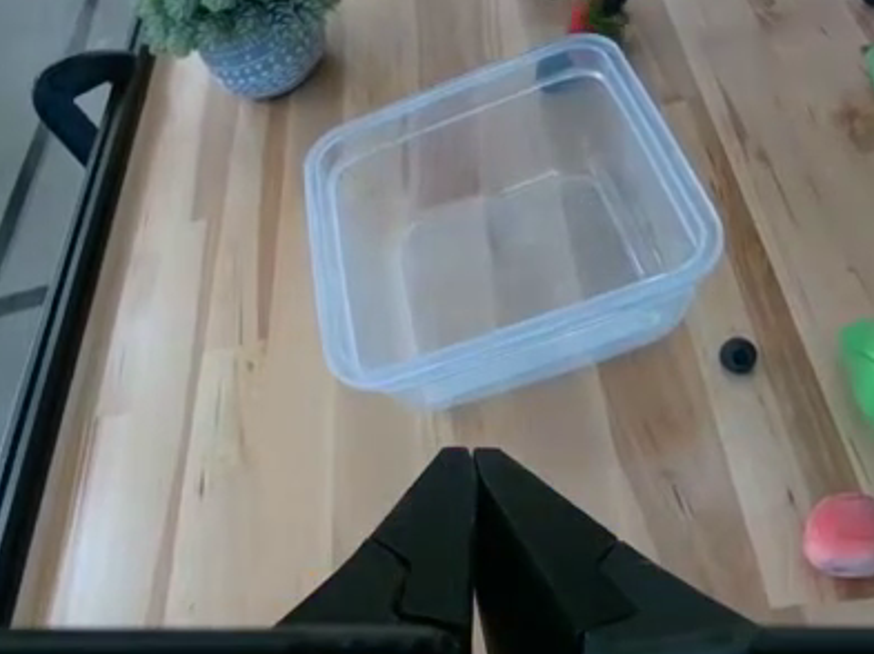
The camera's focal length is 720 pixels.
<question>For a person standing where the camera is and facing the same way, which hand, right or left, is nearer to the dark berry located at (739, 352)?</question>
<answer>Right</answer>
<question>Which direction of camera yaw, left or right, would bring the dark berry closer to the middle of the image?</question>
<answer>Right</answer>
